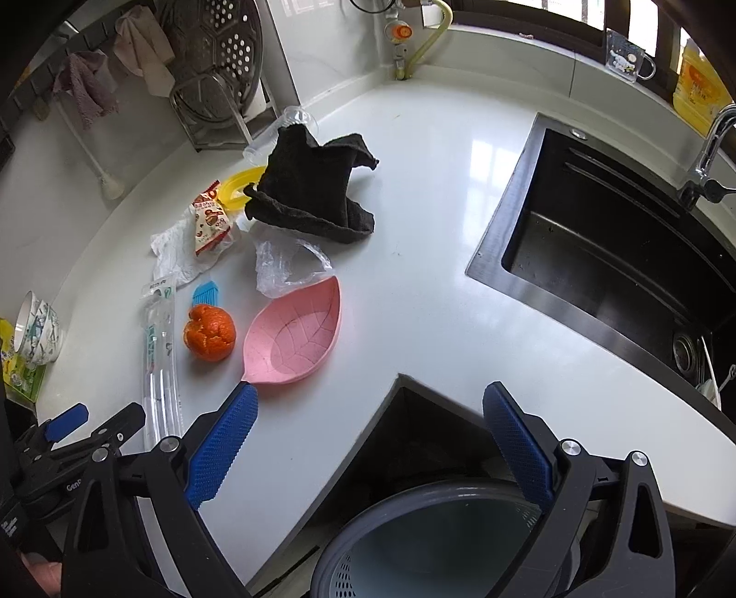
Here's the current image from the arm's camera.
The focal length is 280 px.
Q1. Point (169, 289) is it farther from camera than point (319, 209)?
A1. Yes.

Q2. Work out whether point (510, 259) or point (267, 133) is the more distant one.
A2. Point (267, 133), by depth.

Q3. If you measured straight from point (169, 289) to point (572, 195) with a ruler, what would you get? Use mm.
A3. My estimate is 647 millimetres.

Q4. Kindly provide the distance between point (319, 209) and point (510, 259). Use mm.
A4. approx 173 millimetres

